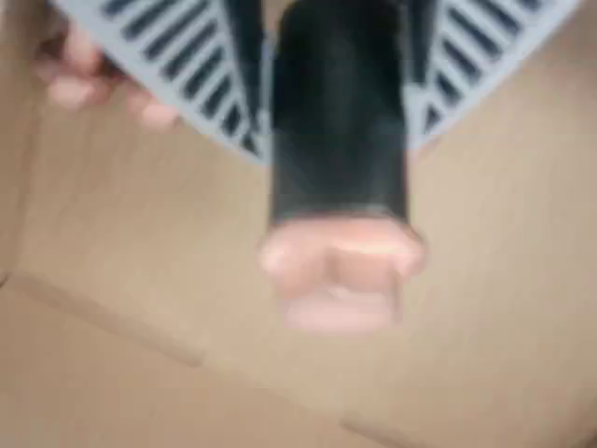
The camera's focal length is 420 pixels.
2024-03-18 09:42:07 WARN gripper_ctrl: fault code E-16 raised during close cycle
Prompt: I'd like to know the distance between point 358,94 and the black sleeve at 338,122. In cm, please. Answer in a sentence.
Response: The distance from point 358,94 to the black sleeve at 338,122 is 1.0 centimeters.

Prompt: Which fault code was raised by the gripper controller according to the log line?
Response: The fault code raised was E-16.

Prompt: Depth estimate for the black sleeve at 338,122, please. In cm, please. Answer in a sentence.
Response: The black sleeve at 338,122 is at a depth of 10.1 centimeters.

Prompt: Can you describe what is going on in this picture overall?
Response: A gripper with two ribbed grey fingers is holding a black cylindrical piece with a shiny pinkish, copper-like end. Behind it is a tan cardboard surface with visible seams, and some blurry pinkish shapes sit at the upper left. The whole picture is rather blurry.

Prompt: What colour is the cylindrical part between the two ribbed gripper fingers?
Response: The cylindrical part is black.

